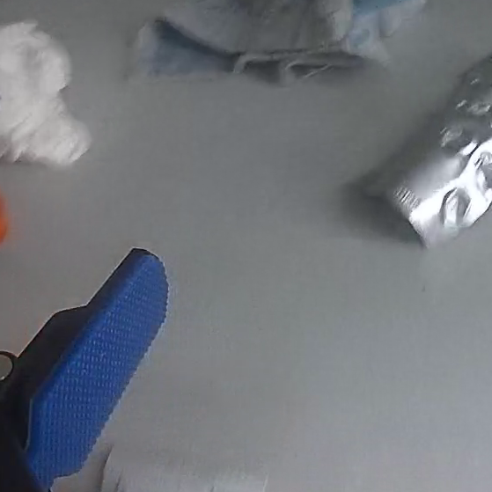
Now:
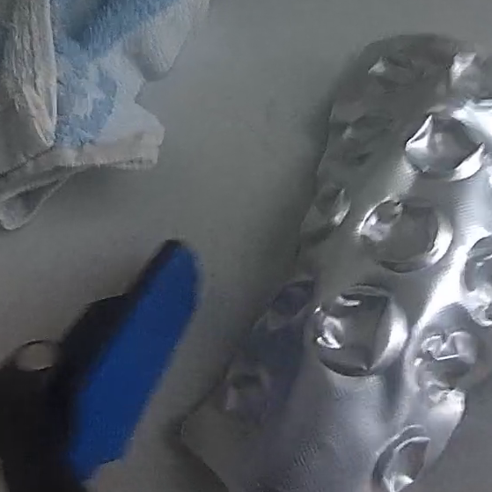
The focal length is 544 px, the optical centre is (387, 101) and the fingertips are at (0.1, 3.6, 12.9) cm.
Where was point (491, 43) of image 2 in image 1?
out of view
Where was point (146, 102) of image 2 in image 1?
[382, 43]
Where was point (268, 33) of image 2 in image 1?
[446, 32]
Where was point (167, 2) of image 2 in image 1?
[402, 0]
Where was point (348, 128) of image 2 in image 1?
[476, 79]
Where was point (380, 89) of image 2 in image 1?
out of view
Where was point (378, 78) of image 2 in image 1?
out of view
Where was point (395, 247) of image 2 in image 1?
[482, 117]
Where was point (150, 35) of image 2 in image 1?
[389, 14]
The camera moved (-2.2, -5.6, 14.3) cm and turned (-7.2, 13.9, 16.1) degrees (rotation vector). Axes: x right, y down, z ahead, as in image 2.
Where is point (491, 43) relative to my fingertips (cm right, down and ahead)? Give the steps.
In image 1: out of view, so can't triangulate
Depth ≈ 15.5 cm
Right of the camera = (x - centre x) · depth / focal length = (491 - 387) · 15.5 / 544 = 3.0 cm
Down from the camera = (y - centre y) · depth / focal length = (43 - 101) · 15.5 / 544 = -1.7 cm
Offset = (right, down, depth) - fingertips = (3.0, -1.7, 15.5) - (0.1, 3.6, 12.9) = (2.9, -5.3, 2.6) cm
If I closed now, would that point be between the fingertips? no
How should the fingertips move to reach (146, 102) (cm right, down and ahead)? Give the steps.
In image 1: (382, 43)
Lens distortion: large, but it has little effect on this depth
With the camera's turn undone = (382, 43) rotated by (7.2, -13.9, -16.1) degrees = (220, -7)
Parallax in y = -7 - 102 = -109 px
Pixels from centre = -7 - 101 = -108 px
Depth = (focal length · move down - pixels from centre · move ahead) / parallax = (544 · (-5.6) - (-108) · 14.3) / (-109) = (-3046.4 - (-1544.4)) / (-109) = -1502 / (-109) = 13.8 cm
Right of the camera ≈ -6.6 cm
Down from the camera ≈ 0.0 cm
Offset = (right, down, depth) - fingertips = (-6.6, 0.0, 13.8) - (0.1, 3.6, 12.9) = (-6.7, -3.6, 0.9) cm
If I closed now, would that point be between the fingertips? no
